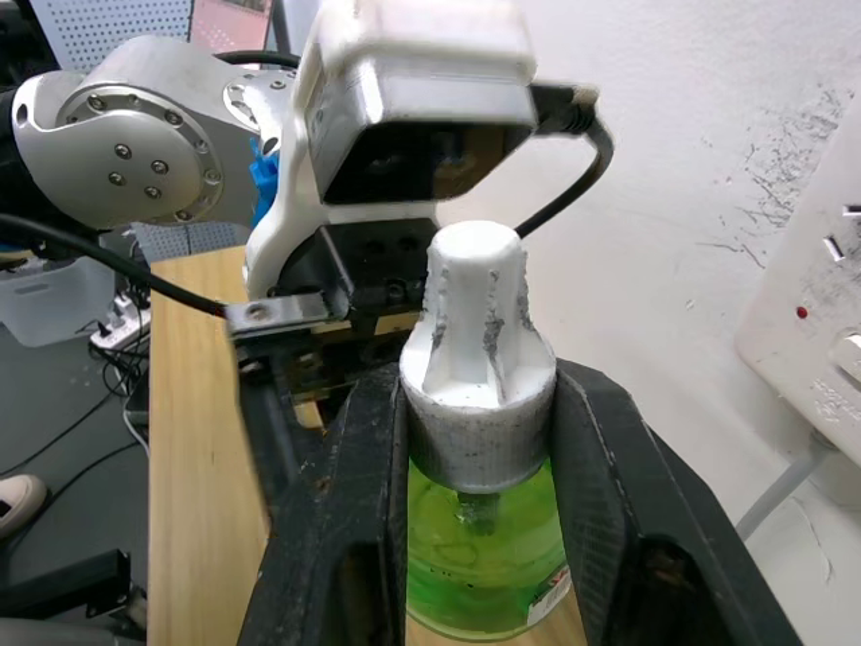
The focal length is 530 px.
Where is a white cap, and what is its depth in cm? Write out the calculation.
Position in the image: (476, 362)
Opposite edges: (459, 224), (493, 491)
Apparent span = sqrt((493 - 459)^2 + (491 - 224)^2) = 269 px
True span ≈ 4.5 cm
Depth = focal length * true span / apparent span = 530 * 4.5 / 269 = 8.9 cm
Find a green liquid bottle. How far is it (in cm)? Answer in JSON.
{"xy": [489, 571], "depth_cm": 10.3}
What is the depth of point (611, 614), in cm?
6.5
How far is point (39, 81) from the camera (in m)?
0.194
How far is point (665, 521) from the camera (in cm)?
6.0
